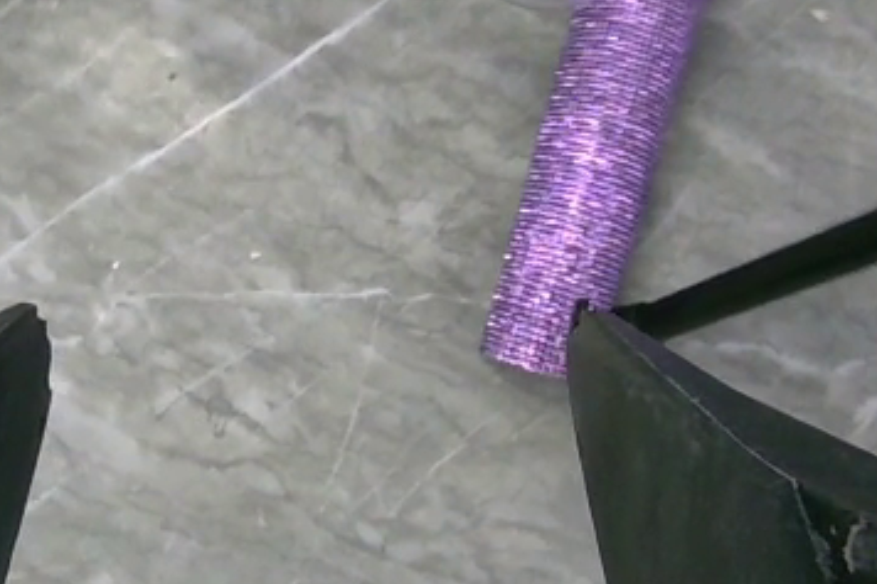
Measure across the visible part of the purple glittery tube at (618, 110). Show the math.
True span ≈ 3.7 cm
Edge pixels: (552, 92), (666, 124)
Apparent span = √((666 - 552)² + (124 - 92)²) = 118 px
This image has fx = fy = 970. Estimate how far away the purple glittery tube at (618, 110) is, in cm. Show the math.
Depth = focal length · true span / apparent span = 970 · 3.7 / 118 = 30.4 cm
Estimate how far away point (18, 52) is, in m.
0.343
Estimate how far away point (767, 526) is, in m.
0.079
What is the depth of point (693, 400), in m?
0.103
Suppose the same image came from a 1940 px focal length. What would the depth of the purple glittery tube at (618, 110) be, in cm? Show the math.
Depth = focal length · true span / apparent span = 1940 · 3.7 / 118 = 60.8 cm
